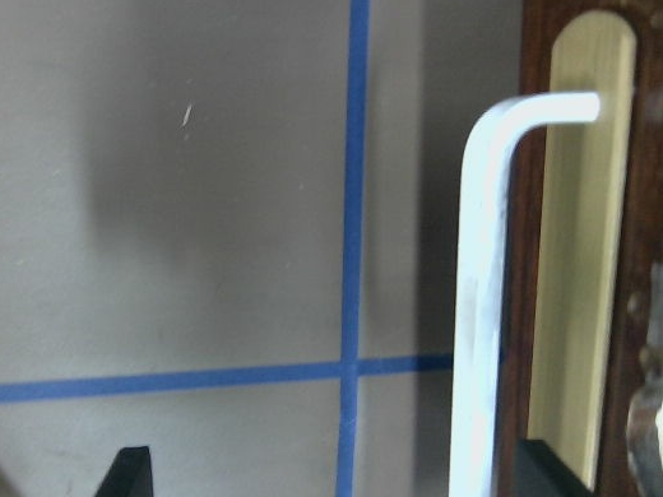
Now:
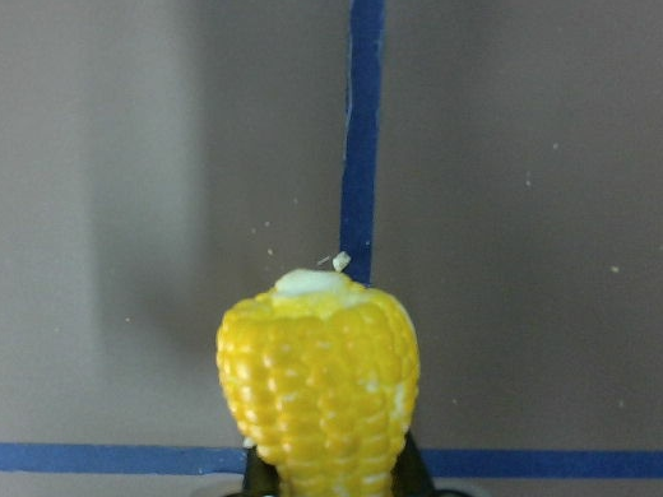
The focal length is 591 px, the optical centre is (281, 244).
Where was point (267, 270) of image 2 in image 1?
out of view
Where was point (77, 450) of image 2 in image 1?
out of view
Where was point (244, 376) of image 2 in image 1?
out of view
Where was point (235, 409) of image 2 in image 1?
out of view
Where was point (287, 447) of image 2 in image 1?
out of view
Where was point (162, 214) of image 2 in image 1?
out of view
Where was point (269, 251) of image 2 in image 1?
out of view
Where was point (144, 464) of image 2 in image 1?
out of view
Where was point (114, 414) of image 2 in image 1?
out of view
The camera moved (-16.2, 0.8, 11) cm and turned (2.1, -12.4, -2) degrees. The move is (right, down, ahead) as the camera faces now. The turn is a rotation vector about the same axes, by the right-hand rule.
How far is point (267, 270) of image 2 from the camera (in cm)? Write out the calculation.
Match in image 1: out of view, so can't triangulate
Depth by eye ~ 18.2 cm
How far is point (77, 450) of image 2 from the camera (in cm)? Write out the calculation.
Match in image 1: out of view, so can't triangulate
Depth by eye ~ 19.0 cm
